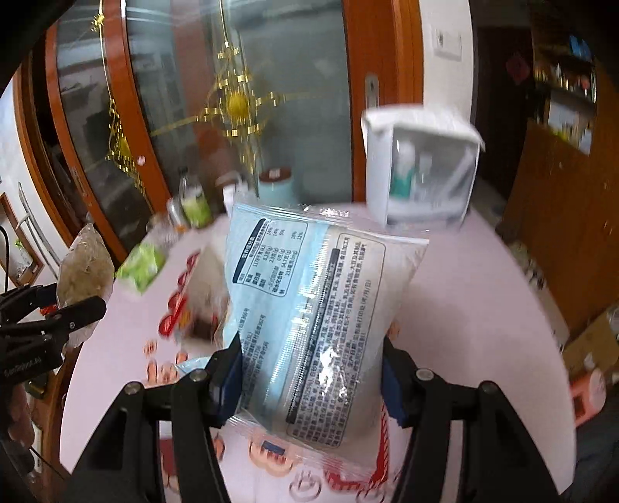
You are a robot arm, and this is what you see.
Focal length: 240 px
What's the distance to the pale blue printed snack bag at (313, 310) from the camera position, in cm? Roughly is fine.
10 centimeters
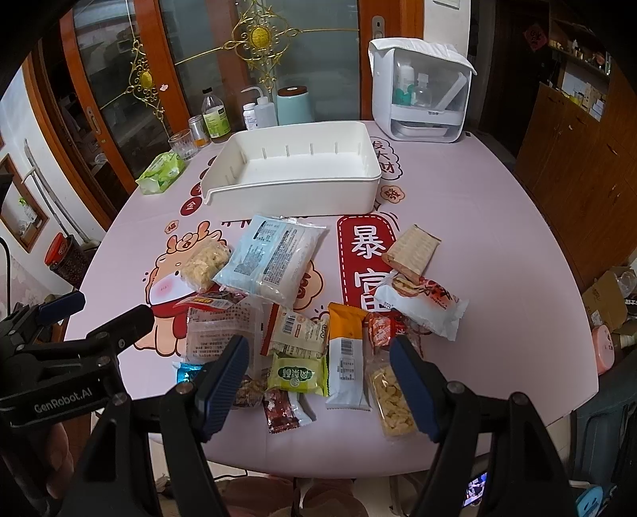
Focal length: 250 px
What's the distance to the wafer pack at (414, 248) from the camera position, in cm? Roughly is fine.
33 centimeters
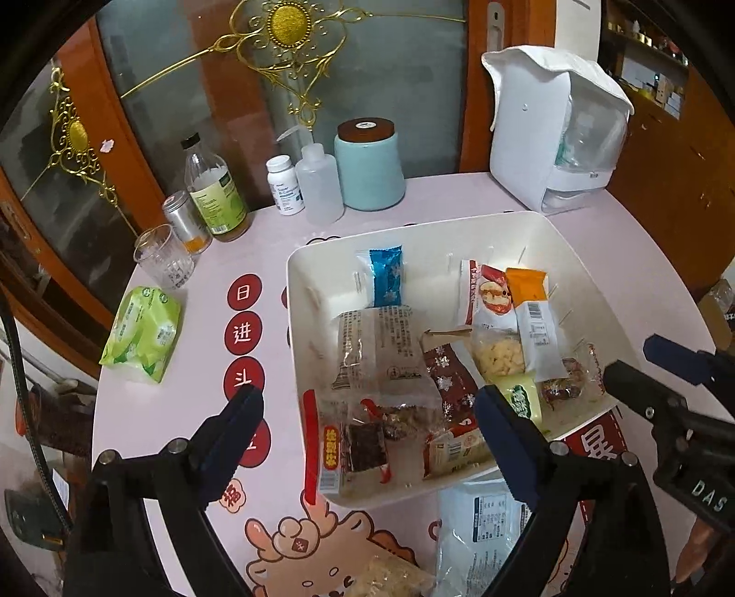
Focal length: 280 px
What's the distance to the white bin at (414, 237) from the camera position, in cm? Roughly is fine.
29 centimeters
